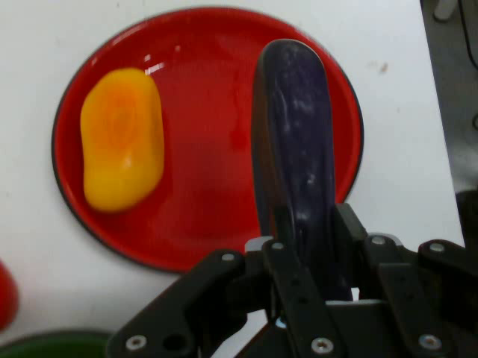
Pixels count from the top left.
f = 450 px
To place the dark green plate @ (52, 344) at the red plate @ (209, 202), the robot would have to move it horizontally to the right in the image.
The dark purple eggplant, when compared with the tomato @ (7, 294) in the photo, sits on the right.
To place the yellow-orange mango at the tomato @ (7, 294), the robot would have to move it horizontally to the left in the image.
